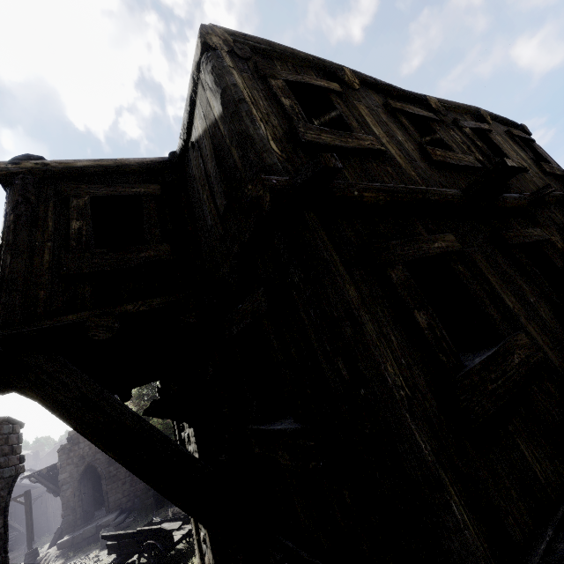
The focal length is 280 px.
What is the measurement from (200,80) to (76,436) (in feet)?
96.9

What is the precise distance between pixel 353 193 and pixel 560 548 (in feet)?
8.45

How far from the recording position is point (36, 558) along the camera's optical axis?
18.9m

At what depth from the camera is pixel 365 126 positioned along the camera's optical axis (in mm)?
3887

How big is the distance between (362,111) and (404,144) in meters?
0.78

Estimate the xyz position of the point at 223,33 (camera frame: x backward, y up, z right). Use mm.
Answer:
(-3410, 3000, -709)

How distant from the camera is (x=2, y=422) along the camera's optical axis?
475 inches

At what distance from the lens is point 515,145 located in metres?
6.66

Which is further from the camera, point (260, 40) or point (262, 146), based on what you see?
point (260, 40)

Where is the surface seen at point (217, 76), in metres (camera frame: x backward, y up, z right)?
(-3.07, 2.24, -0.71)

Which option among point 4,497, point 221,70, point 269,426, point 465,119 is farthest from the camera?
point 4,497

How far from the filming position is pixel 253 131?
2.62 meters

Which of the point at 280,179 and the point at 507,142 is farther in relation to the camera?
the point at 507,142

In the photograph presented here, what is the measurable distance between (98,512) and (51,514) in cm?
1941

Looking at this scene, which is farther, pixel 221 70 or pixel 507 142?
pixel 507 142

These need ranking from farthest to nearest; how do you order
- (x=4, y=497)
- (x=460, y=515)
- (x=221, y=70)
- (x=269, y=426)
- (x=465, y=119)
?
(x=4, y=497) > (x=465, y=119) > (x=221, y=70) > (x=269, y=426) > (x=460, y=515)

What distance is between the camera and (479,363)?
6.88 ft

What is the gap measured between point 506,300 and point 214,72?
3.96m

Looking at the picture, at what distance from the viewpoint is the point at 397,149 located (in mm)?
3875

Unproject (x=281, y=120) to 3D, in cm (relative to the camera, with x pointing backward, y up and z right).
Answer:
(-300, 172, 0)

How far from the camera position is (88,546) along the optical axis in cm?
1830

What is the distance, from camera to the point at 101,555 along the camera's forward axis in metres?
14.5

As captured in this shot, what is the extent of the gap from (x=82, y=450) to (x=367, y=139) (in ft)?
99.3
